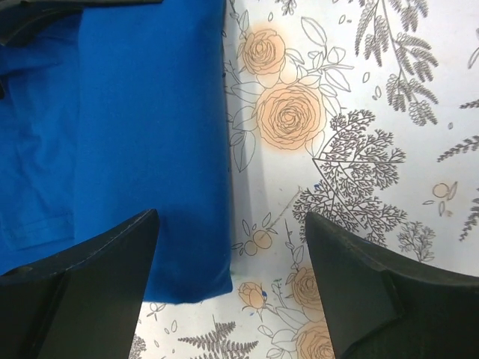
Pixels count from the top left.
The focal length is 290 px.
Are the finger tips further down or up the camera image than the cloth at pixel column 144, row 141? down
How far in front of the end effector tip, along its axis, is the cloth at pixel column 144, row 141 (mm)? 38 millimeters
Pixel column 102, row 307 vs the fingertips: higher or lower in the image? lower
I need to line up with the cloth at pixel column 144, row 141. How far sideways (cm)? 4.8 centimeters to the left
